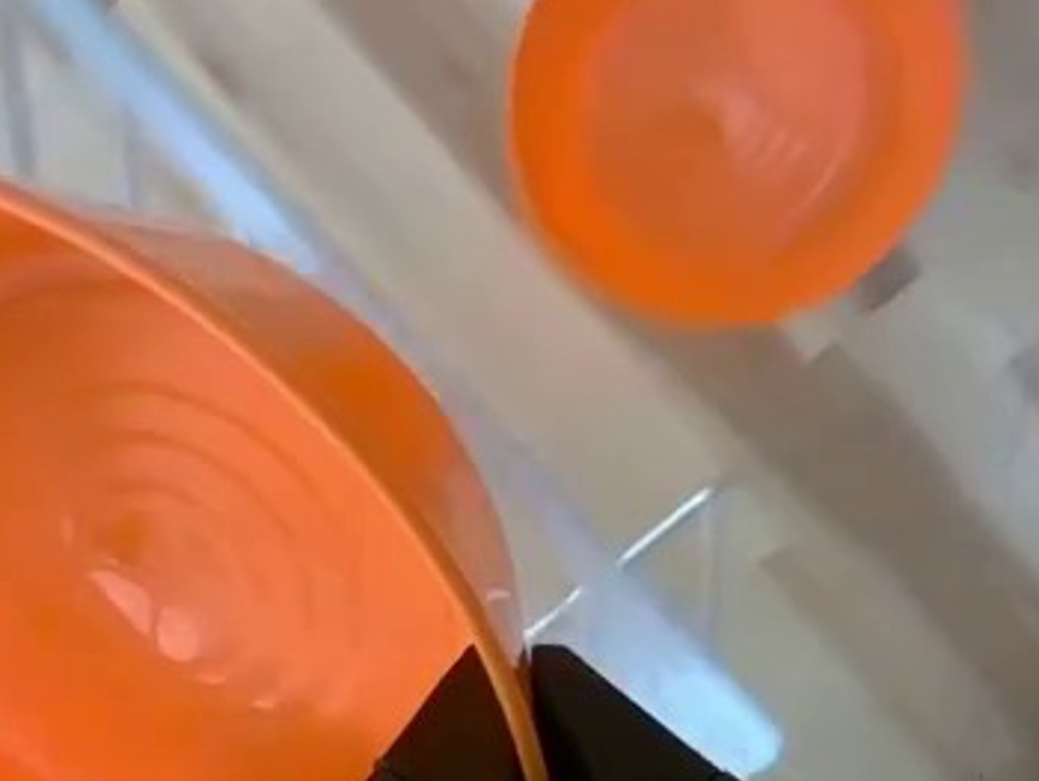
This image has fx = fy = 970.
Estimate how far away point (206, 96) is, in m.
0.336
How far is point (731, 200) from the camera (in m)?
0.307
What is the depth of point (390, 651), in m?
0.133
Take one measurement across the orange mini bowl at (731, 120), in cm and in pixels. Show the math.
Real size ~ 11.7 cm
Opposite edges: (512, 157), (945, 157)
Apparent size = 945 - 512 = 433 px
